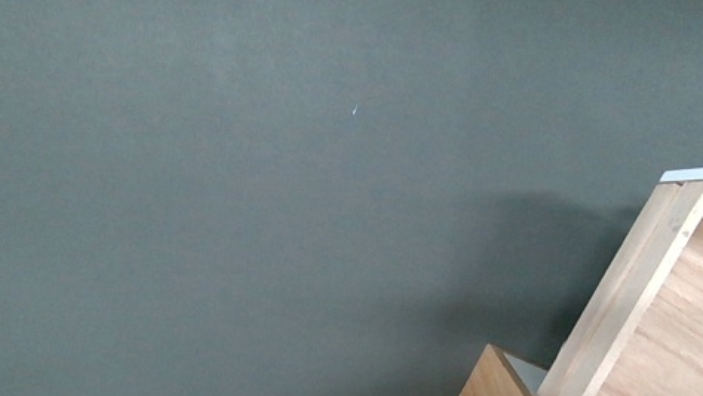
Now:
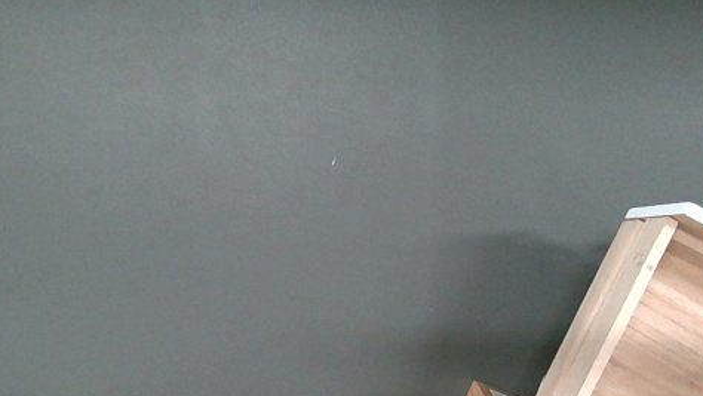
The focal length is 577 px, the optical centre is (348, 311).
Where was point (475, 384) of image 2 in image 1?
[489, 348]
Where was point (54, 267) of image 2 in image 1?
[60, 211]
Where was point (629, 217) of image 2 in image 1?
[664, 180]
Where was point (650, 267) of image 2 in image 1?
[686, 233]
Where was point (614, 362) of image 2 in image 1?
[639, 331]
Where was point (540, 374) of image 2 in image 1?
[558, 340]
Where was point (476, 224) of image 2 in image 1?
[500, 182]
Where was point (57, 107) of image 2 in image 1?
[64, 40]
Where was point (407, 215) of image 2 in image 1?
[428, 170]
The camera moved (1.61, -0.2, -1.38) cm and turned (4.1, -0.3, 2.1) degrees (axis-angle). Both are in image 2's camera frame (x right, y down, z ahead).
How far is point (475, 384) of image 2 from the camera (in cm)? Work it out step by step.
In image 1: (489, 348)
Lens distortion: small
With the camera's turn undone = (489, 348) rotated by (-4.1, 0.3, -2.1) degrees = (495, 384)
Parallax in x = 495 − 475 = 20 px
Pixels from centre = 495 − 348 = 147 px
Depth = (focal length × move right − pixels from centre × move ahead) ÷ parallax = (577 × 1.61 − 147 × (-1.38)) ÷ 20 = (928.97 − (-202.86)) ÷ 20 = 1131.83 ÷ 20 = 56.6 cm
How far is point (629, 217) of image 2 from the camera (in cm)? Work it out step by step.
In image 1: (664, 180)
Lens distortion: small
With the camera's turn undone = (664, 180) rotated by (-4.1, 0.3, -2.1) degrees = (659, 211)
Parallax in x = 659 − 629 = 30 px
Pixels from centre = 659 − 348 = 311 px
Depth = (focal length × move right − pixels from centre × move ahead) ÷ parallax = (577 × 1.61 − 311 × (-1.38)) ÷ 30 = (928.97 − (-429.18)) ÷ 30 = 1358.15 ÷ 30 = 45.3 cm
